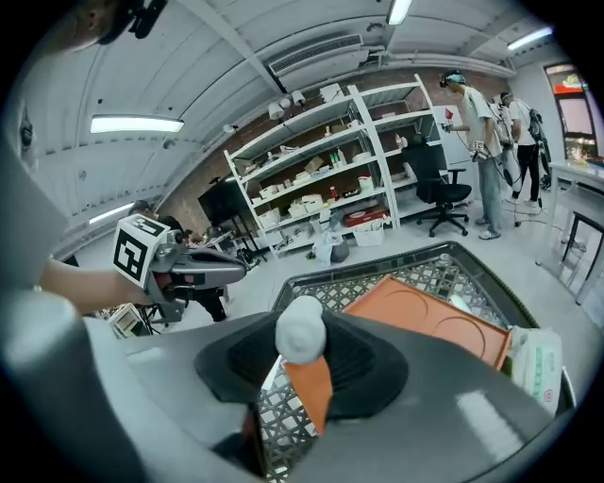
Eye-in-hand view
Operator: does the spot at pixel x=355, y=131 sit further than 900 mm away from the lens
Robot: Yes
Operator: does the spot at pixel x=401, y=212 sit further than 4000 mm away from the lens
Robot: No
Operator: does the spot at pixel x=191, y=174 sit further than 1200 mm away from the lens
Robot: Yes
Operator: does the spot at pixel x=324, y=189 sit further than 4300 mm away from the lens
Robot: No
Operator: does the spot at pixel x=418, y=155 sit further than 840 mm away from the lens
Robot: Yes
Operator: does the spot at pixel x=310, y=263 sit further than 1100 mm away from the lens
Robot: Yes
